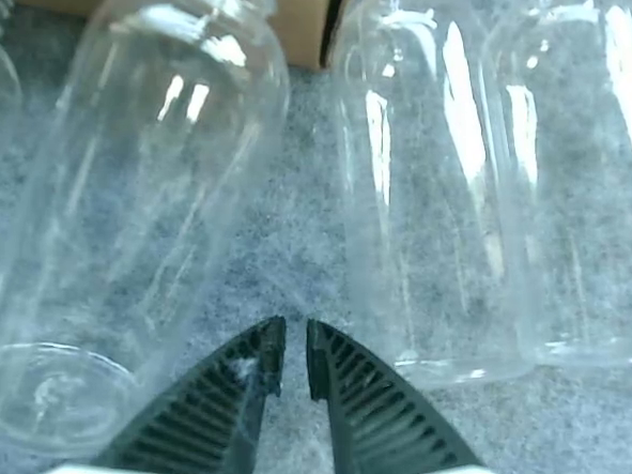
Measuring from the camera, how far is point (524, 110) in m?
0.146

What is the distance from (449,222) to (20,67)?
0.131m

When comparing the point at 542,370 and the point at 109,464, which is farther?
the point at 542,370

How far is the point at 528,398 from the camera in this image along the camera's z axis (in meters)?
0.135

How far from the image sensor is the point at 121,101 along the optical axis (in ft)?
0.463

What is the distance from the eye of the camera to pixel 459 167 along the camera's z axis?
0.468 feet

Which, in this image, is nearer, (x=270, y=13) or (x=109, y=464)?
(x=109, y=464)

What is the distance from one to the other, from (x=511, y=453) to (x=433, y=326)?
0.133 feet

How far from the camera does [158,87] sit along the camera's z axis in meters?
0.142

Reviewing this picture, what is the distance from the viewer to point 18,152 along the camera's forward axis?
0.138m

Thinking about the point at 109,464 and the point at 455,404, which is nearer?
the point at 109,464

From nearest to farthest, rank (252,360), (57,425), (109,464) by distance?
(109,464), (252,360), (57,425)

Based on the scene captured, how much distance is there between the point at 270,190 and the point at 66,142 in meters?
0.058

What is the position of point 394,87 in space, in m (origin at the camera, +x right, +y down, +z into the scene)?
(0.023, -0.045, 0.145)

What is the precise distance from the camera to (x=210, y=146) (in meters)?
0.140

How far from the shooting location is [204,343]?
0.435 feet

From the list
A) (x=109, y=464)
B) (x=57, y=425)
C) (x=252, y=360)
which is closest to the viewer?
(x=109, y=464)

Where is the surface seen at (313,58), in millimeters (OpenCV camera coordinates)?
(-1, -50, 136)

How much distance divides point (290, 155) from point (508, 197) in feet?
0.216

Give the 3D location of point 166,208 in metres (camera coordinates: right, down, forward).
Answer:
(-0.042, -0.008, 0.137)

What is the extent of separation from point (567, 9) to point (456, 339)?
11.0 cm

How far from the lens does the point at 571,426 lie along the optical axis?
13.4 cm

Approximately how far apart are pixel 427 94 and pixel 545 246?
0.188ft
